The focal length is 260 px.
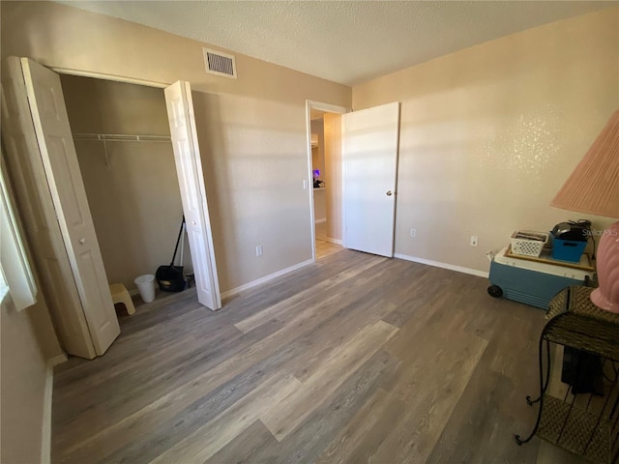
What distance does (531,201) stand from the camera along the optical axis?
254cm

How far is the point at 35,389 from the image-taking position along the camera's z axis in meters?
1.41

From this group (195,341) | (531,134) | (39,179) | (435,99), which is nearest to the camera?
(39,179)

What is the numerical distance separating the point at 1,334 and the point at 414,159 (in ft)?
12.0

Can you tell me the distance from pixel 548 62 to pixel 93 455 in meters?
4.25

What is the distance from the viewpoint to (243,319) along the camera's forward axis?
7.70 ft

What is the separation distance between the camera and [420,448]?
1231 millimetres

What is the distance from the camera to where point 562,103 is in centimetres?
226

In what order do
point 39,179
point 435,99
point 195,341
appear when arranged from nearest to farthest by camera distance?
point 39,179
point 195,341
point 435,99

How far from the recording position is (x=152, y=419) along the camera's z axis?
143 cm

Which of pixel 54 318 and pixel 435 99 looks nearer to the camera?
pixel 54 318

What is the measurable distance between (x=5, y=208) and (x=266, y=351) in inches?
67.7

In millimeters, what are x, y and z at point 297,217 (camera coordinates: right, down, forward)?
(-158, -196, 3348)

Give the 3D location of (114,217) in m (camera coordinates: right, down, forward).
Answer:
(-2.09, -0.15, 2.75)

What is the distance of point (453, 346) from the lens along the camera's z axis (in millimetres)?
1885

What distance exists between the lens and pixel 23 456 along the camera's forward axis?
1.05 meters

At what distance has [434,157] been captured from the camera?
3061mm

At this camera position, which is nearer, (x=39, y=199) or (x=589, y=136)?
(x=39, y=199)

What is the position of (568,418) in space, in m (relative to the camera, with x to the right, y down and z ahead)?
(1.20, 0.87, 1.19)

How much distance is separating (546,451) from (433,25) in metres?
2.93

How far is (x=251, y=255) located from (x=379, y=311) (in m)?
1.53

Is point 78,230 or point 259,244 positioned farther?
point 259,244

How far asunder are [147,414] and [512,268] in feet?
9.96
